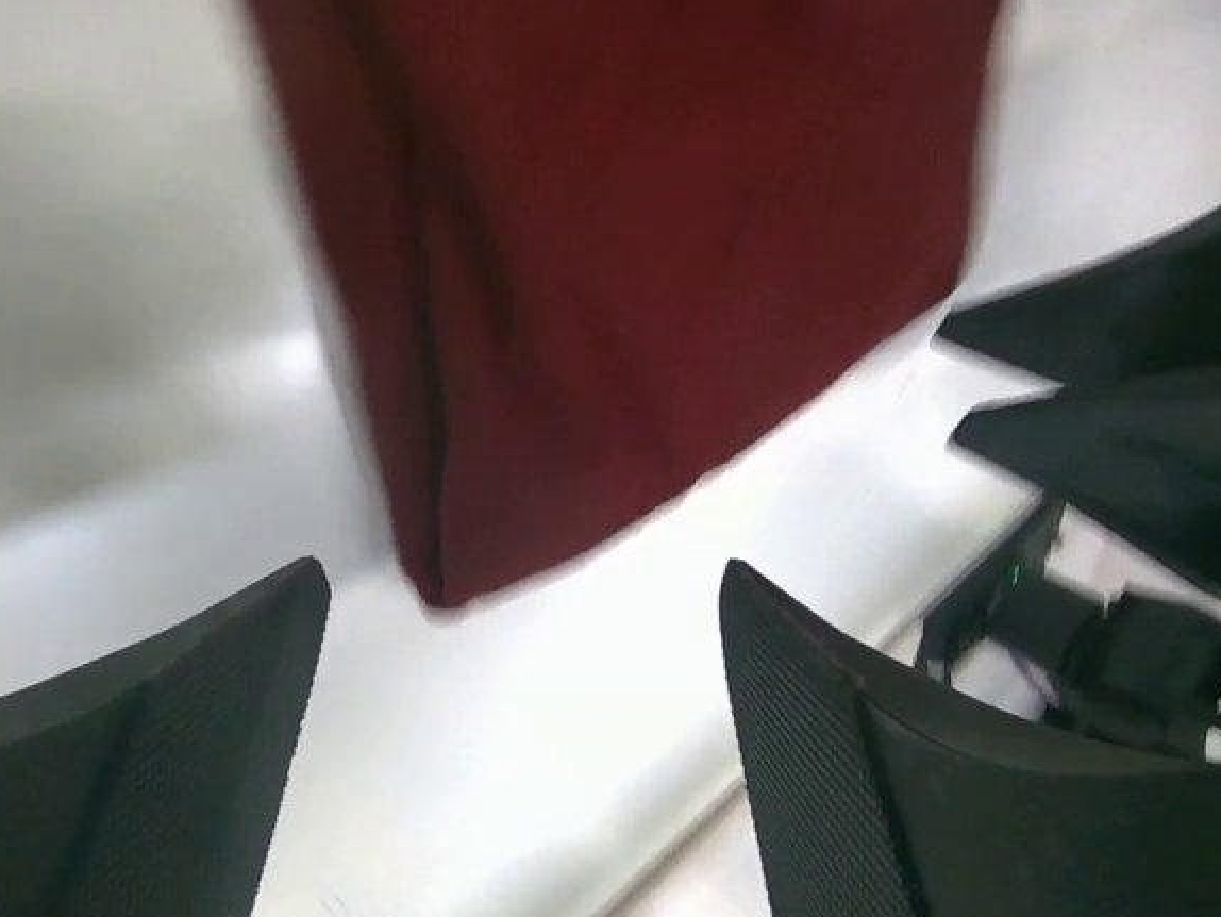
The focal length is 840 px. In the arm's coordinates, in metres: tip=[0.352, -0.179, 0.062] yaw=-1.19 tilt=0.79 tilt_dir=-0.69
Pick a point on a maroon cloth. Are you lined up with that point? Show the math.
Maroon cloth: at (662, 154)
Where the gripper would land if it went straight down: (373, 468)
Offset right in the picture ≈ 0.072 m
Offset up in the picture ≈ 0.058 m
Picture right, in the arm's axes = (cos(yaw), sin(yaw)) = (cos(-1.19), sin(-1.19)) = (0.372, -0.928)
Picture up, in the arm's axes = (-sin(yaw), cos(yaw)) = (0.928, 0.372)
Move = offset right × picture right + offset up × picture up = 0.072 × (0.372, -0.928) + 0.058 × (0.928, 0.372) = (0.081, -0.045) m
New position = tip + move = (0.352, -0.179) + (0.081, -0.045) = (0.433, -0.224) m
Length of the move = √(0.081² + (-0.045)²) = 0.093 m
Lined up (within 0.02 m)? 0.093 ≥ 0.02, so no
